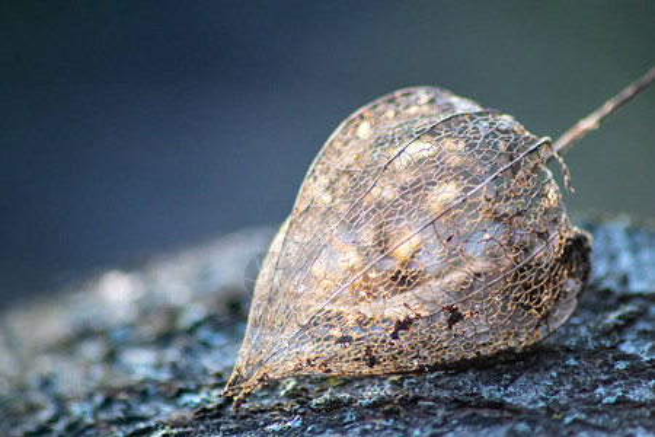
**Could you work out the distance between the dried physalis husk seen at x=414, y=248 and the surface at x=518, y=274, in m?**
It's about 0.013 meters.

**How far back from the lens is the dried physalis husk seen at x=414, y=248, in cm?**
11.0 centimeters.

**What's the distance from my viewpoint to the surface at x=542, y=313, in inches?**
4.6 inches.

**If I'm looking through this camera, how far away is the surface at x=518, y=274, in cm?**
Somewhere near 11.2 centimeters.

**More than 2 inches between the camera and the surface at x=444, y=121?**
yes

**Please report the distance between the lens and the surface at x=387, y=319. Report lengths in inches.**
Somewhere near 4.3 inches.

